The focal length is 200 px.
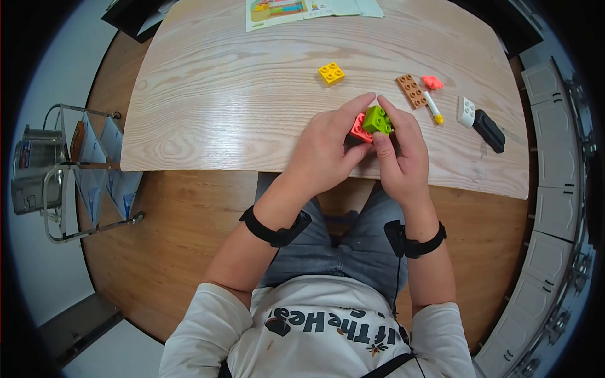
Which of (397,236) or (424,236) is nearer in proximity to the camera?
(424,236)

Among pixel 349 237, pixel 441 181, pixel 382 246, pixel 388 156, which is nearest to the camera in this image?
pixel 388 156

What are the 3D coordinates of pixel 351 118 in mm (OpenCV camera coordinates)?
(52, -92, 202)

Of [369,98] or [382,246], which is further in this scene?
[382,246]

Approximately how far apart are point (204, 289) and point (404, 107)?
0.444m

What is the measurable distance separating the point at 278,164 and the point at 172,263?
1.338 meters

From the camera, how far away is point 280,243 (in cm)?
29.2

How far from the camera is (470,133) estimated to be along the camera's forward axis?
0.856ft

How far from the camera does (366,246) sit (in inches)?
18.20

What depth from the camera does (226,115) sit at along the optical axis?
0.967 ft

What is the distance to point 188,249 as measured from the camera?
105.6 cm

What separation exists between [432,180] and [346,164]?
17.0 centimetres

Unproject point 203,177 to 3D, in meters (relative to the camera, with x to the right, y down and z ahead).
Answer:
(-0.613, -0.135, 1.054)

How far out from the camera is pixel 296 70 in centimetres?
27.7

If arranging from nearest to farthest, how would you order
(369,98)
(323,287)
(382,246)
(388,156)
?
1. (369,98)
2. (388,156)
3. (323,287)
4. (382,246)

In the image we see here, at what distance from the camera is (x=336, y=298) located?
0.314m

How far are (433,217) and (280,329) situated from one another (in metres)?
0.273

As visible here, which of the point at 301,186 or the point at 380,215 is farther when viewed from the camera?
the point at 380,215

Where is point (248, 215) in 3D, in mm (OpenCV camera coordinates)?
(-83, 23, 277)

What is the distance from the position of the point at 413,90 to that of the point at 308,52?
0.193m

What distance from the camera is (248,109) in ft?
0.950

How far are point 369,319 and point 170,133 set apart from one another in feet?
1.626

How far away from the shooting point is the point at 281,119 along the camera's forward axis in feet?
0.944
